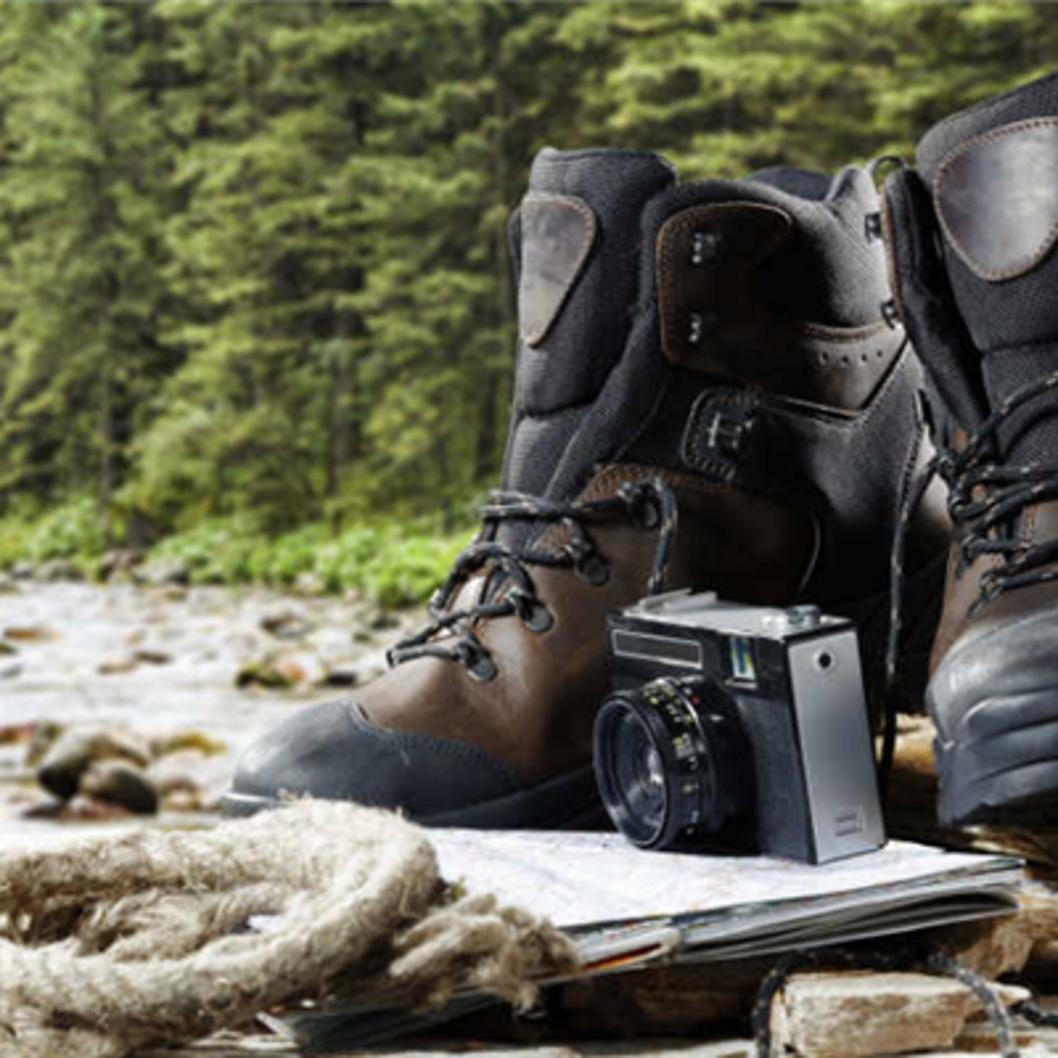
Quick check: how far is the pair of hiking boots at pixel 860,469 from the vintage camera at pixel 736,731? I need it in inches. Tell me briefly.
Estimated: 7 inches.
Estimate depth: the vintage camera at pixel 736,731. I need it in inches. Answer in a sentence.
That's 32 inches.
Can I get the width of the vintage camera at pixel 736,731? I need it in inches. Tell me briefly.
4 inches, roughly.
